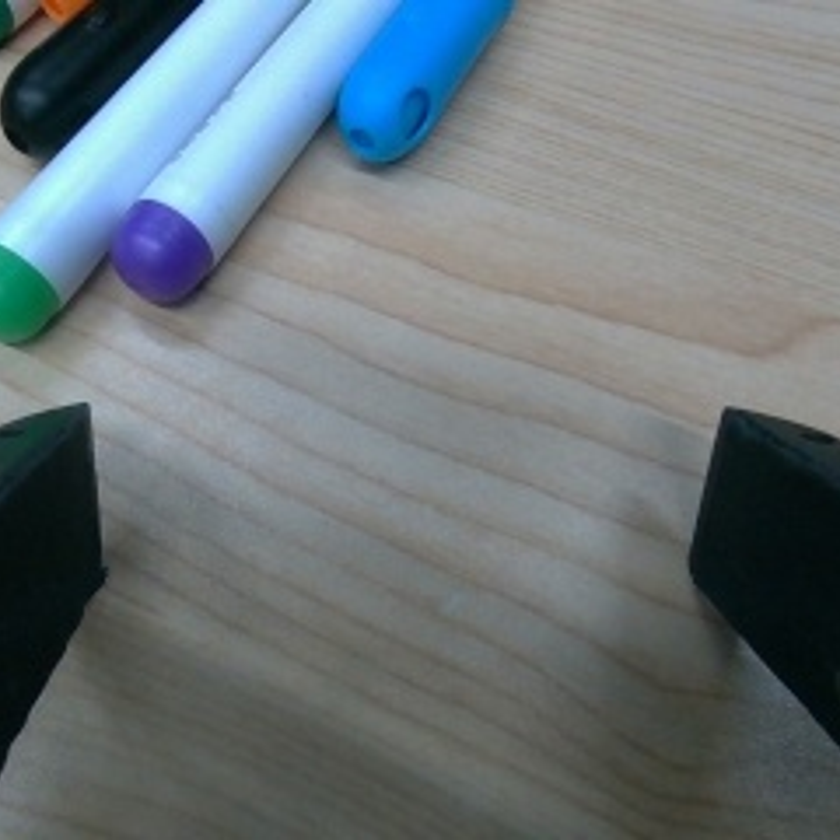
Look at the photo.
If this image were projected onto a thin translucent screen, which side of the purple cap at x=159, y=250 would the light-blue marker at x=421, y=54 seem to be on, left or right, to someone standing beside the projector?
Right.

For a person standing where the camera is and facing the same way, which hand, left or right, is farther from the purple cap at x=159, y=250?
Right.

Sweeping across the picture rightward, which of the light-blue marker at x=421, y=54 or the green-capped marker at x=5, y=295 gets touched last?
The light-blue marker.

In a vertically flipped version of this photo, is the green-capped marker at x=5, y=295 on the left or right?
Left.

With y measured upward from the image's bottom edge, is the y of the green-capped marker at x=5, y=295 less than the y of the light-blue marker at x=421, y=54?
Yes.

